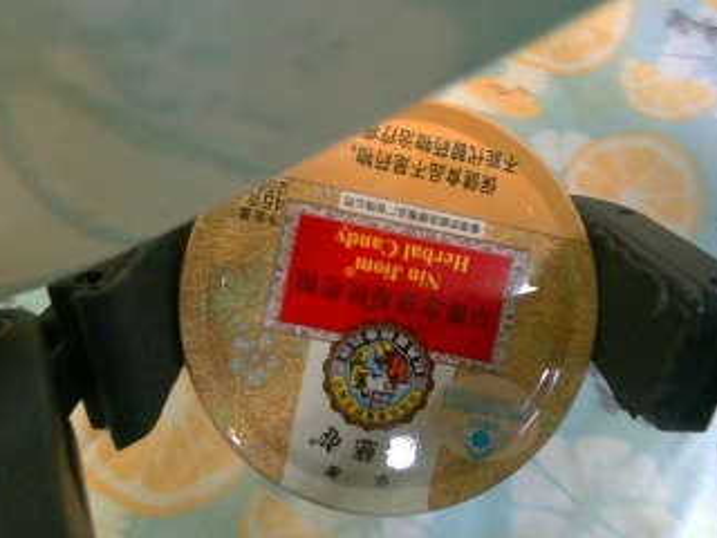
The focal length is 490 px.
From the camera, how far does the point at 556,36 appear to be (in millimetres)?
196

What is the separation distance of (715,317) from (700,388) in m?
0.01

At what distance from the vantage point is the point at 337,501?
0.07m

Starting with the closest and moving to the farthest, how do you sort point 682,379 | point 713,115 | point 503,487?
point 682,379
point 503,487
point 713,115

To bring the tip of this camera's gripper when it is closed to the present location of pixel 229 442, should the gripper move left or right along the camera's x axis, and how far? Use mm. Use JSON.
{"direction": "left", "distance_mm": 22}

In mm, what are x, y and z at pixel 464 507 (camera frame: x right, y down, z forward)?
(29, 65, 132)

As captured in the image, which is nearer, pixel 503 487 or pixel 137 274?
pixel 137 274

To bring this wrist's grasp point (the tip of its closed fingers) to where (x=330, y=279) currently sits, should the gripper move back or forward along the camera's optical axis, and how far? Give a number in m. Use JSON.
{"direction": "back", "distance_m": 0.035}

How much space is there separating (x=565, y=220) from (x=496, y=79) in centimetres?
13.2

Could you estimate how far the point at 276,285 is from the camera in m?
0.07

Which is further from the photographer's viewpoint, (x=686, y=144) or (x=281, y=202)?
(x=686, y=144)

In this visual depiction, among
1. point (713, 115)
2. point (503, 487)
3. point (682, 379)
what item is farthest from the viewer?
point (713, 115)

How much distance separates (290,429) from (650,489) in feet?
0.40

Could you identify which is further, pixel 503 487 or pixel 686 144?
pixel 686 144

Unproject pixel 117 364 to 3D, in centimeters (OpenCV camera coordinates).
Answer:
(-3.3, 1.3, 6.6)

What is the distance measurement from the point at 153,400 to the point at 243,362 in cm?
1.6

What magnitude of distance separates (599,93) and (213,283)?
17.7cm

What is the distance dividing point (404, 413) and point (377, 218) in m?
0.03

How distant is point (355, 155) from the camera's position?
2.90 inches

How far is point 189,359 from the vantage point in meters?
0.07

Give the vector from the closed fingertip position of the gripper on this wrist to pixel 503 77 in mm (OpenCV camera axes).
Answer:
(54, -70, 82)

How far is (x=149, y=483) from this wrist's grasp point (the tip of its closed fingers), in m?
0.08

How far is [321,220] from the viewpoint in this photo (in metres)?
0.07

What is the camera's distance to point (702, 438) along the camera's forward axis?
150 millimetres

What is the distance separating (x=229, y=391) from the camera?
72 mm

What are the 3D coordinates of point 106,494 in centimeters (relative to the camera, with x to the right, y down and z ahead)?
(-6.3, 5.6, 11.9)

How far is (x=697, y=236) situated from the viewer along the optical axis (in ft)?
0.57
